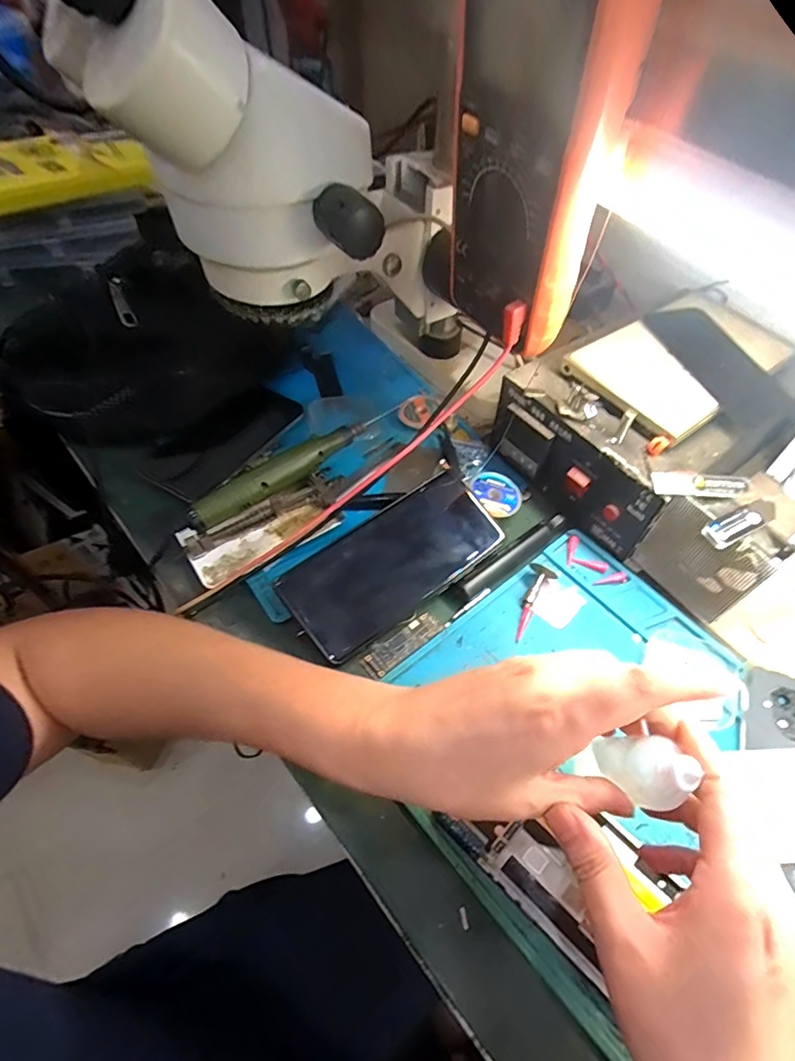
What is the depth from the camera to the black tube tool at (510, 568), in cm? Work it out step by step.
Opposite edges: (458, 599), (564, 519)
Real span parallel to the image plane: about 10.6 cm
Span in the image = sqrt((564 - 458)^2 + (599 - 519)^2) = 133 px
Focal length: about 500 px
Distance from the camera = focal length * real span / span in the image = 500 * 10.6 / 133 = 39.8 cm
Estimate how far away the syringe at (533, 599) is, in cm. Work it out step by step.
Opposite edges: (552, 572), (514, 638)
Real span parallel to the image plane: about 5.8 cm
Span in the image = sqrt((552 - 514)^2 + (638 - 572)^2) = 76 px
Distance from the camera = focal length * real span / span in the image = 500 * 5.8 / 76 = 38.2 cm
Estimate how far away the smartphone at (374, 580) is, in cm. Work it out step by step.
Opposite edges: (300, 626), (479, 503)
Real span parallel to the image plane: about 16.2 cm
Span in the image = sqrt((479 - 300)^2 + (626 - 503)^2) = 217 px
Distance from the camera = focal length * real span / span in the image = 500 * 16.2 / 217 = 37.3 cm
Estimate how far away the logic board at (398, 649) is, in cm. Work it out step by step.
Opposite edges: (366, 671), (437, 617)
Real span parallel to the image plane: about 6.4 cm
Span in the image = sqrt((437 - 366)^2 + (671 - 617)^2) = 89 px
Distance from the camera = focal length * real span / span in the image = 500 * 6.4 / 89 = 36.0 cm
